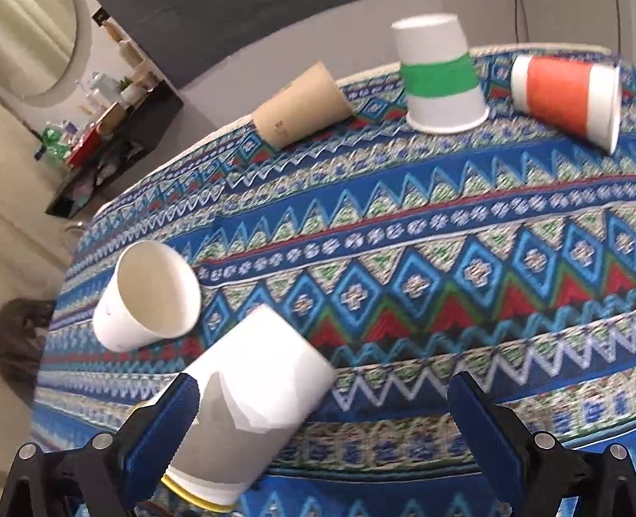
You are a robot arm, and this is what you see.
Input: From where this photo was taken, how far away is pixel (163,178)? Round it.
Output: That's 17 inches.
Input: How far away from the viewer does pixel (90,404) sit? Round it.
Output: Pixel (90,404) sits about 9 inches away.
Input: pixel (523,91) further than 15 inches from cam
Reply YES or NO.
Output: NO
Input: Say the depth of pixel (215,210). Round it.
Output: I'd estimate 12 inches.
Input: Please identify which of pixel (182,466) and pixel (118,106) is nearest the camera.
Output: It's pixel (182,466).
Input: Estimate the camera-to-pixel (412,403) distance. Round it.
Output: Its depth is about 5 inches.
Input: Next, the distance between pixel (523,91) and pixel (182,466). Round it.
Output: Looks like 13 inches.
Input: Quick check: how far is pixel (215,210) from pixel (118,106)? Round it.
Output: Best guess: 31 inches.
